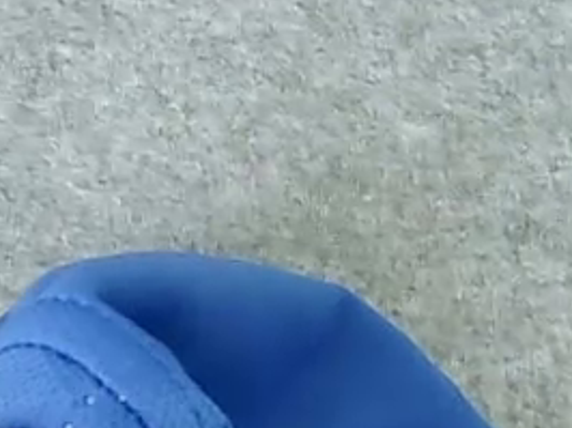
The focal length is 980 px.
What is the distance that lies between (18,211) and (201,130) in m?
0.075

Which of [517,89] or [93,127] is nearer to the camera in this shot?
[93,127]

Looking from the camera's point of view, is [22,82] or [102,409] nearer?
[102,409]

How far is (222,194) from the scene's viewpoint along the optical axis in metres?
0.359

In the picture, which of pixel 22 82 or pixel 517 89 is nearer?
pixel 22 82

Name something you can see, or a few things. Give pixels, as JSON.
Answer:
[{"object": "blue shirt", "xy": [319, 405]}]

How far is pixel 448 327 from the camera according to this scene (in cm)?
36.5

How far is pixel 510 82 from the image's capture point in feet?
1.352

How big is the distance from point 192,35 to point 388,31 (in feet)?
0.256

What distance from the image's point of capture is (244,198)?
361 millimetres

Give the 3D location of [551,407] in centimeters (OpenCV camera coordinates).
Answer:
(9.2, 6.9, 36.5)

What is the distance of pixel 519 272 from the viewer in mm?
381

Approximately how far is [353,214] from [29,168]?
0.393 feet

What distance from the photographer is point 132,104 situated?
362mm

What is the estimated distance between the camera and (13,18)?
0.360 metres

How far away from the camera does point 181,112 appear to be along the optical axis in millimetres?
367

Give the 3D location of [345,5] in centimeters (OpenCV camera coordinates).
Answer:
(2.2, -8.1, 40.4)

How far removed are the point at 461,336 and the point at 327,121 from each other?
3.66 inches
